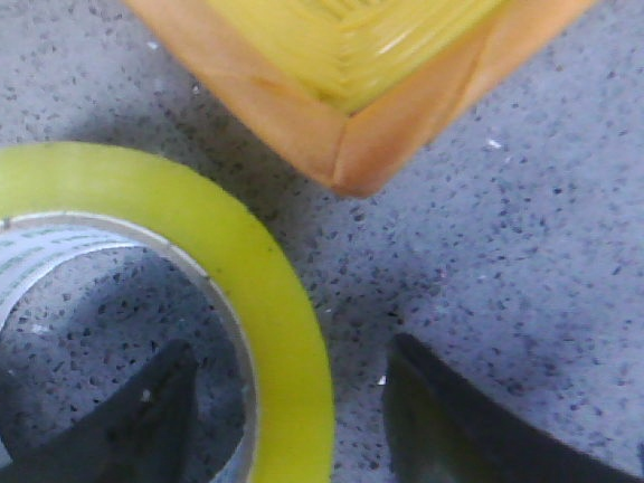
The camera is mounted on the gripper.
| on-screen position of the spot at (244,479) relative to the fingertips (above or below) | below |
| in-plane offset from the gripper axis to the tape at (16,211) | left: 5 centimetres; up: 4 centimetres |
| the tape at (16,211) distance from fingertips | 7 centimetres |
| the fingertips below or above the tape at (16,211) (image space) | below |
